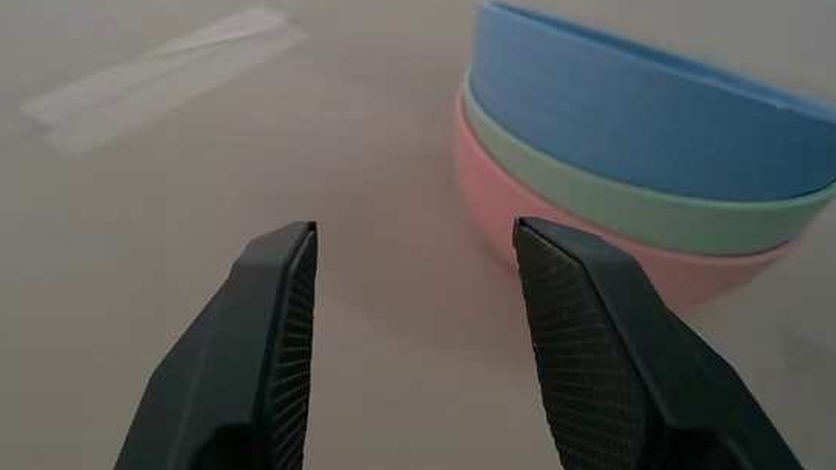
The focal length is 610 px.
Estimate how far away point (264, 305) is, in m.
0.07
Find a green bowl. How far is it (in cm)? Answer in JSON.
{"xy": [636, 202], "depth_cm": 18.7}
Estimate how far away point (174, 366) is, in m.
0.07
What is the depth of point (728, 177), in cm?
17.5
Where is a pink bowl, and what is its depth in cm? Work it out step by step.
Location: (495, 197)
Opposite edges: (458, 169), (736, 286)
Apparent size = √((736 - 458)² + (286 - 169)²) = 302 px
True size ≈ 10.6 cm
Depth = focal length × true size / apparent size = 610 × 10.6 / 302 = 21.4 cm
